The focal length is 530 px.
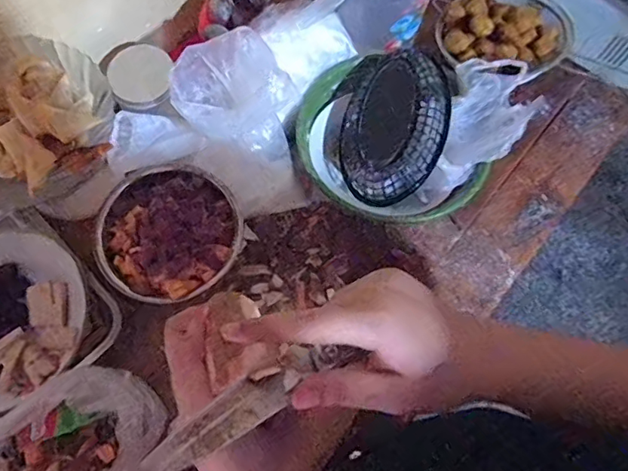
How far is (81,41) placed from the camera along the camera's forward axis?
633 mm

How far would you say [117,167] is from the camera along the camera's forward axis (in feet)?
2.040

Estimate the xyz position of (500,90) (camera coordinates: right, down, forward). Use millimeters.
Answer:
(236, -189, 690)

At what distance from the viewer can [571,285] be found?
1.501 meters

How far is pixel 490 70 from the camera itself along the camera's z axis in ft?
2.259

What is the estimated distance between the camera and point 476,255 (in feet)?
2.310

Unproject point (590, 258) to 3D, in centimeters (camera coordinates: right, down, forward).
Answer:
(75.3, 5.7, 153.5)

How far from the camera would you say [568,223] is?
1.532 m

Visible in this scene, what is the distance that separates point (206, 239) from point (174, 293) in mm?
73

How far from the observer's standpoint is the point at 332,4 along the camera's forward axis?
0.626 metres

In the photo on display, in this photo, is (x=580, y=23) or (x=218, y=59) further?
(x=580, y=23)

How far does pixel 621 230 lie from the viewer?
156.1 centimetres

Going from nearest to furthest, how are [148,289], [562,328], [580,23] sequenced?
1. [148,289]
2. [562,328]
3. [580,23]

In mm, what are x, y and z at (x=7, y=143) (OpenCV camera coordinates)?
(-291, -87, 472)

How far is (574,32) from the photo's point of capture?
165.2cm

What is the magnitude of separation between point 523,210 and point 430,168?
0.175 meters

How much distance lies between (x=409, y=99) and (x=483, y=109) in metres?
0.105

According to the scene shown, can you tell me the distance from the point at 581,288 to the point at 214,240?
1225 mm

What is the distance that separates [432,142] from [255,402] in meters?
0.444

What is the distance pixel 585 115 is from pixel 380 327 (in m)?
0.640

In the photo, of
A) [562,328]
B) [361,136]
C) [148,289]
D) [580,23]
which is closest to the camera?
[148,289]

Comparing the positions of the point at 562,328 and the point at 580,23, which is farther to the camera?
the point at 580,23

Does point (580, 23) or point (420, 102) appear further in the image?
point (580, 23)
